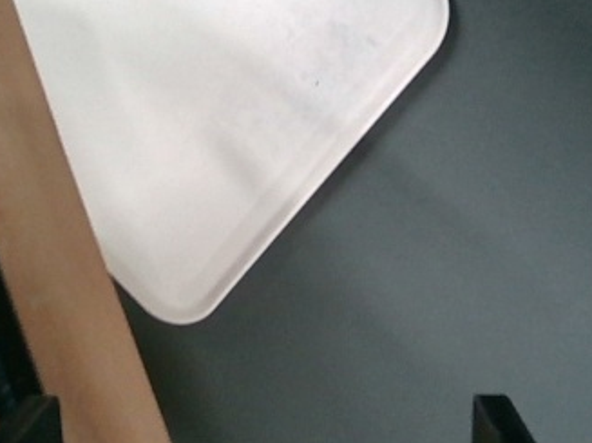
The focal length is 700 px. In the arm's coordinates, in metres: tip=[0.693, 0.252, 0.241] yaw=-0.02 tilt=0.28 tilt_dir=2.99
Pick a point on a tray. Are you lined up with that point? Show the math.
Tray: at (225, 20)
Where the gripper would land: (412, 221)
Offset right in the image ≈ -0.109 m
Offset up in the image ≈ 0.119 m
Image right, in the arm's axes = (cos(yaw), sin(yaw)) = (cos(-0.02), sin(-0.02)) = (1.000, -0.020)
Image up, in the arm's axes = (-sin(yaw), cos(yaw)) = (0.020, 1.000)
Move = offset right × image right + offset up × image up = -0.109 × (1.000, -0.020) + 0.119 × (0.020, 1.000) = (-0.107, 0.121) m
New position = tip + move = (0.693, 0.252) + (-0.107, 0.121) = (0.586, 0.373) m
Distance to move = √((-0.107)² + 0.121²) = 0.162 m
Lined up (within 0.02 m)? 0.162 ≥ 0.02, so no
